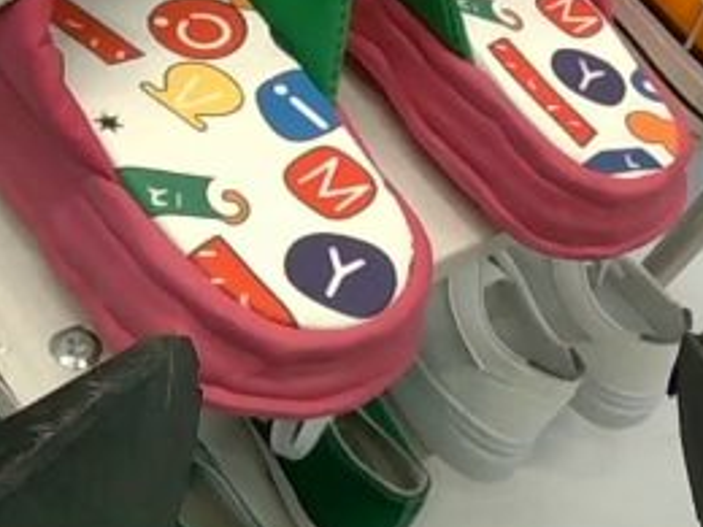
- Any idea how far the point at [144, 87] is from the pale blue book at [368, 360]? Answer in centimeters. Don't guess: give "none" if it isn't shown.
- none
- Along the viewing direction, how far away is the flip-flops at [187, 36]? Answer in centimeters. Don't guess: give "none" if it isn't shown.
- It's roughly 28.0 cm from the lens.
